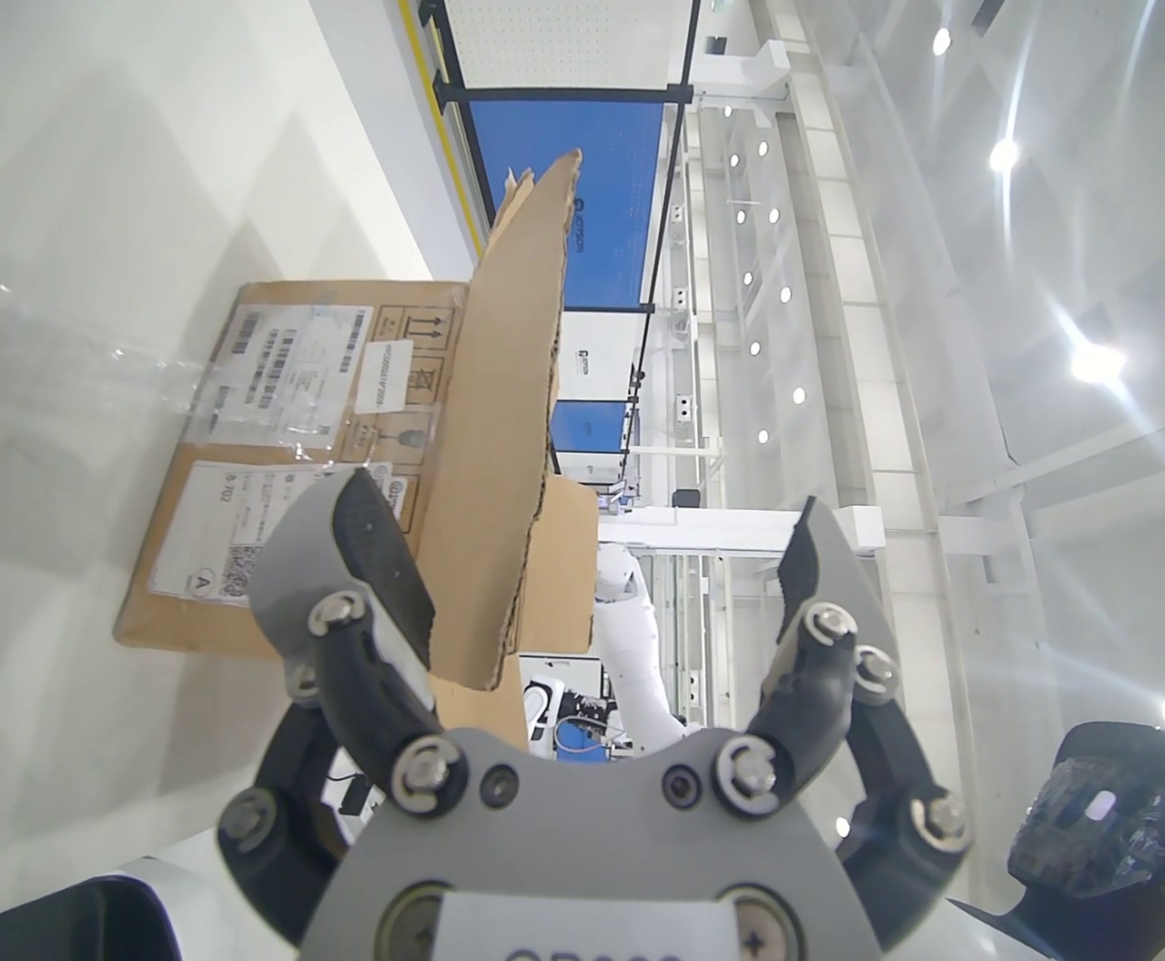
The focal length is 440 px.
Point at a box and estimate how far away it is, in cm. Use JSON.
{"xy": [430, 385], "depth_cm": 25.9}
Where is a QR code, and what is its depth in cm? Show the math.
Position in the image: (240, 559)
Edges: (234, 597), (245, 545)
Apparent size = √((245 − 234)² + (597 − 545)²) = 53 px
Actual size ≈ 2.8 cm
Depth = focal length × actual size / apparent size = 440 × 2.8 / 53 = 23.2 cm
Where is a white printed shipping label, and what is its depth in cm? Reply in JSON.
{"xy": [280, 379], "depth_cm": 26.4}
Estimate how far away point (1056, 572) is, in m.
3.753
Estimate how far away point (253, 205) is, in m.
0.284
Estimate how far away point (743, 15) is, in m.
5.662
